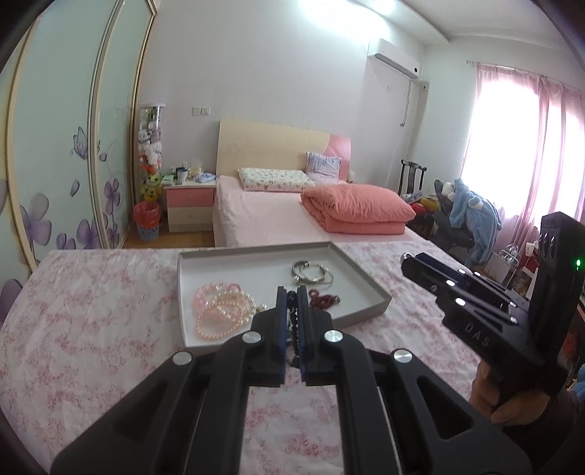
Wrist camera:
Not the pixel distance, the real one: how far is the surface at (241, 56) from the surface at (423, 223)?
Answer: Roughly 267.2 centimeters in a straight line.
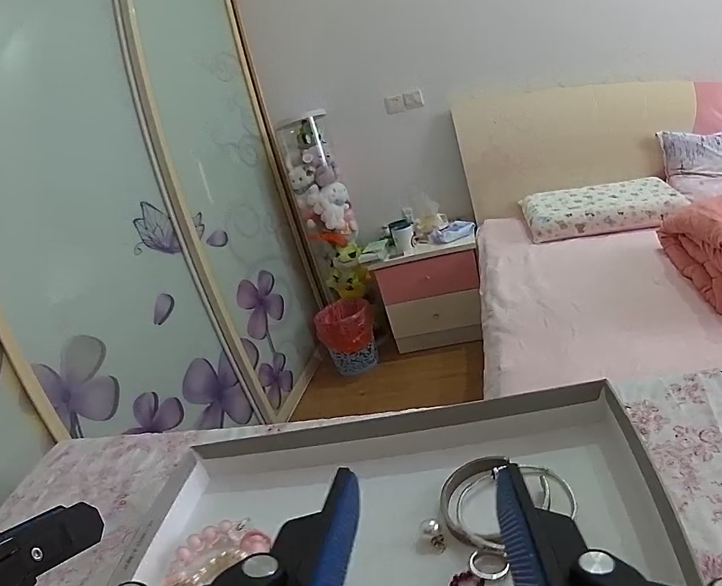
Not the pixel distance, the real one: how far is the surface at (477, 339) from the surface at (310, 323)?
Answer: Roughly 83.7 centimeters in a straight line.
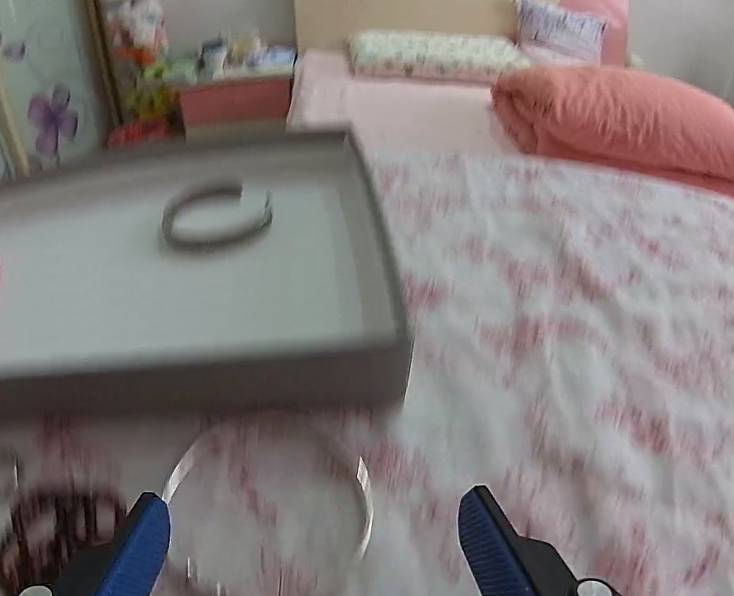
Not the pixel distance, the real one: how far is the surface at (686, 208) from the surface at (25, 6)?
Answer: Roughly 191.1 centimeters in a straight line.
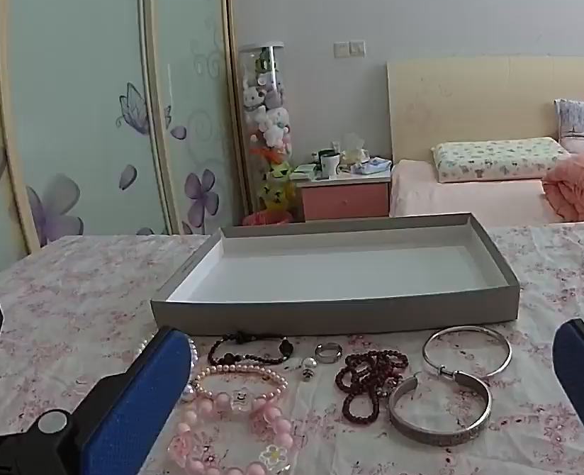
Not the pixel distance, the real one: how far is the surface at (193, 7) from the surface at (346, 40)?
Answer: Roughly 85.3 centimeters in a straight line.
